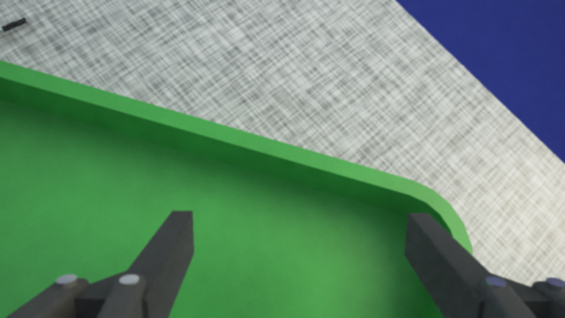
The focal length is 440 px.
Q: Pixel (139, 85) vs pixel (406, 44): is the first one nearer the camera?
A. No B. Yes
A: B
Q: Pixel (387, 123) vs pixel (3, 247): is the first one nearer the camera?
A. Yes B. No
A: B
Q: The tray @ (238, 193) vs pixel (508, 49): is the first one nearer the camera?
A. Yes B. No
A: A
